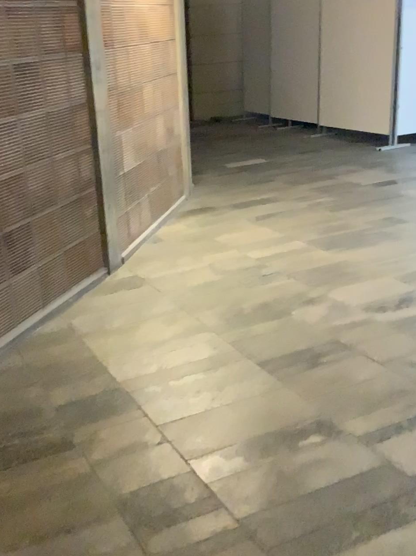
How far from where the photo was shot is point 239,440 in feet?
8.48

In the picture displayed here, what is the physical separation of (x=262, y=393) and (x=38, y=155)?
1.66 m

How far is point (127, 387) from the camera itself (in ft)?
9.80

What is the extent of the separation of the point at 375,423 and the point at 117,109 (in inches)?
106

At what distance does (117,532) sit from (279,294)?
2.02 m

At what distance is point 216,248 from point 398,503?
267cm

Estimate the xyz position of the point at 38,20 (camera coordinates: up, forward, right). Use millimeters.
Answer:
(1269, 3403, -836)

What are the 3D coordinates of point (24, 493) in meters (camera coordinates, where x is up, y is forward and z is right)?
(-0.71, 2.32, -0.61)

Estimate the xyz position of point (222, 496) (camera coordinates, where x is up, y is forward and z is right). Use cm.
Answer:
(-71, 229, 5)

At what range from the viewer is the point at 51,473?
2416 mm

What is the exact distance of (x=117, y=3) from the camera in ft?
14.3

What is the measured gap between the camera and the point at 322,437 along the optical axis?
2.59 metres

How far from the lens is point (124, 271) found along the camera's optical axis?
4338mm

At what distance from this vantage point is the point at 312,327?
137 inches

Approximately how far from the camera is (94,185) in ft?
13.5

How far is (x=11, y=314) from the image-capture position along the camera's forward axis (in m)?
3.44
